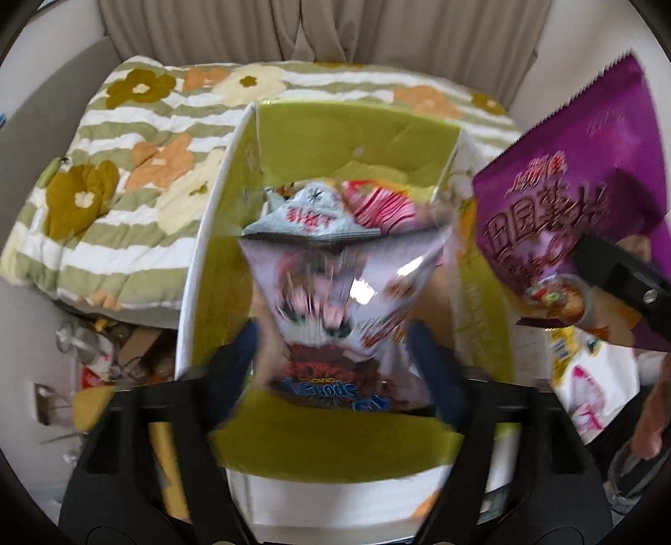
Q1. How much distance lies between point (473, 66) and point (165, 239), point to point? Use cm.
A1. 149.9 cm

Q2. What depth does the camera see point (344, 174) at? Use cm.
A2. 31.1 cm

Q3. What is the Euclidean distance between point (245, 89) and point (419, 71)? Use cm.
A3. 81.9 cm

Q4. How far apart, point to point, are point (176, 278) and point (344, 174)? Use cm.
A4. 37.9 cm

